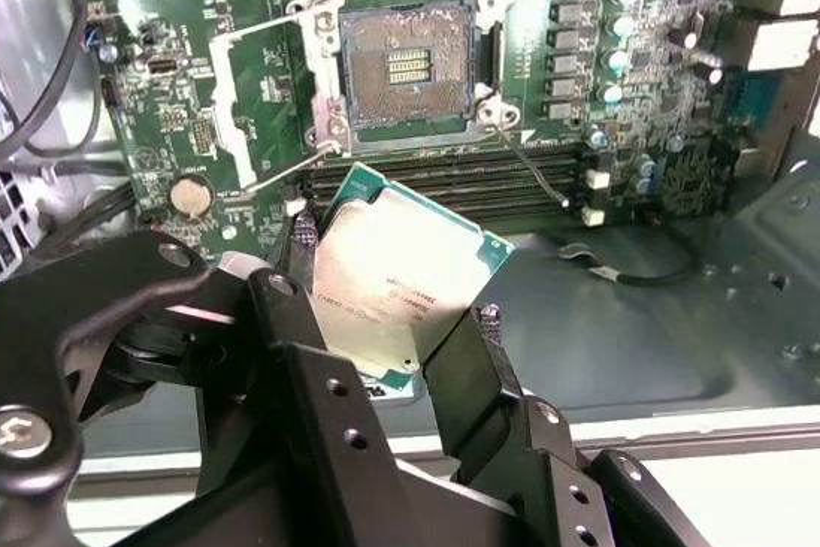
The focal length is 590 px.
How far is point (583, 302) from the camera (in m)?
0.270
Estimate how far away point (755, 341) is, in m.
0.233
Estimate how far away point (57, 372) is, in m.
0.072
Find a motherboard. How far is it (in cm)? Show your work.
Pixel: (257, 78)
Endpoints: (109, 109), (769, 109)
Span in pixels = 769 - 109 = 660 px
Actual span ~ 30.5 cm
Distance from the camera = focal length * actual span / span in pixels = 590 * 30.5 / 660 = 27.3 cm
